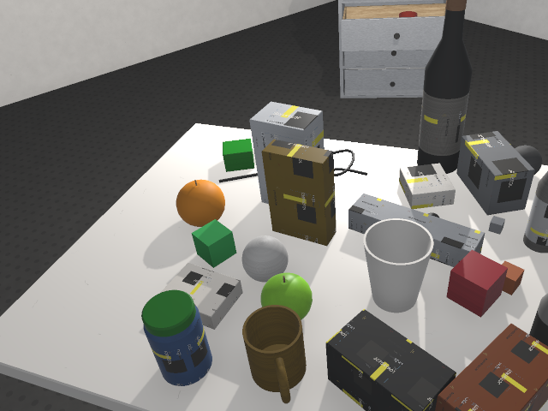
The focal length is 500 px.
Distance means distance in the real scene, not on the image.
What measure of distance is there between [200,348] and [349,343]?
0.572 feet

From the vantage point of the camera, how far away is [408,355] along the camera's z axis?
1.744 ft

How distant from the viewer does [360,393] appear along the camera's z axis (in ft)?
1.817

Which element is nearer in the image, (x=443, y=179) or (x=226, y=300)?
(x=226, y=300)

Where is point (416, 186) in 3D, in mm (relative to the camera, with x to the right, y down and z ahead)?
(239, -32, 832)

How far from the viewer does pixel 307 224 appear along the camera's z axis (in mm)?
777

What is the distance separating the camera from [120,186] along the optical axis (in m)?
2.283

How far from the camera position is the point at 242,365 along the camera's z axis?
63.2 centimetres

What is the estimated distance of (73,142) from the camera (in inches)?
104.14

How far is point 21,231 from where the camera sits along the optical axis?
2.093m

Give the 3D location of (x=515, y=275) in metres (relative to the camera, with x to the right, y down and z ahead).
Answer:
(0.325, 0.094, 0.661)

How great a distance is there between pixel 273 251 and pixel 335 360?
0.627 ft

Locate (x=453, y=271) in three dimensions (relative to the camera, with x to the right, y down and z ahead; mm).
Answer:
(234, 86, 646)

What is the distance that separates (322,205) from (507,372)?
0.335m

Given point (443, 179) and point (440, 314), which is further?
point (443, 179)

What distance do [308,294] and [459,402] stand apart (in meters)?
0.230

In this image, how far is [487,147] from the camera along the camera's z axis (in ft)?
2.677

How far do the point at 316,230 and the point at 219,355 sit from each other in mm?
240

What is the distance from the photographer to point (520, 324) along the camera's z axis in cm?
63.1

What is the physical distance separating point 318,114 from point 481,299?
0.361 metres
